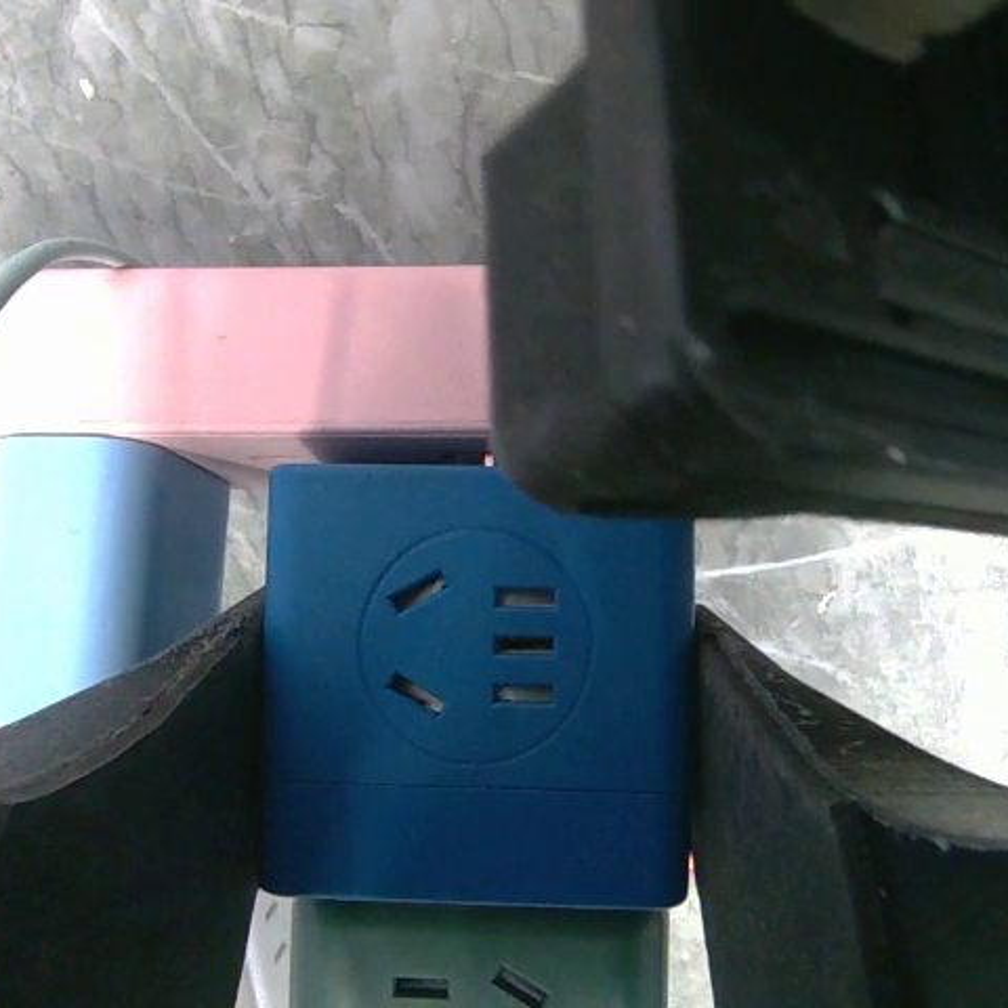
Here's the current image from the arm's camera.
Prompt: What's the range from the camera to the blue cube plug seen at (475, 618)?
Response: Approx. 12.0 centimetres

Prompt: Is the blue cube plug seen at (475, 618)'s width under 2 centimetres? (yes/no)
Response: No

